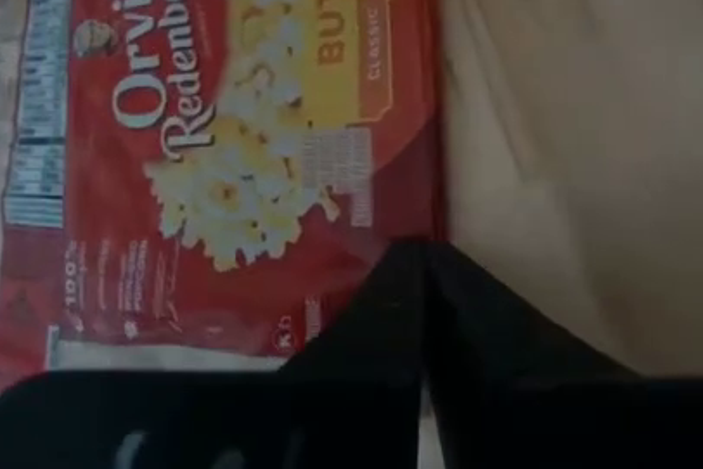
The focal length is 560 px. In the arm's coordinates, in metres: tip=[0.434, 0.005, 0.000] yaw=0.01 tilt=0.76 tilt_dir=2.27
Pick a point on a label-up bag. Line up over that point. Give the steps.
Label-up bag: at (400, 206)
Where the gripper would land: (441, 268)
Gap right in the image ≈ -0.005 m
Gap up in the image ≈ 0.012 m
Image right, in the arm's axes = (cos(yaw), sin(yaw)) = (cos(0.01), sin(0.01)) = (1.000, 0.010)
Image up, in the arm's axes = (-sin(yaw), cos(yaw)) = (-0.010, 1.000)
Move = gap right × image right + gap up × image up = -0.005 × (1.000, 0.010) + 0.012 × (-0.010, 1.000) = (-0.005, 0.012) m
New position = tip + move = (0.434, 0.005) + (-0.005, 0.012) = (0.429, 0.017) m
Length of the move = √((-0.005)² + 0.012²) = 0.013 m
Already lined up (within 0.02 m)? 0.013 < 0.02, so yes
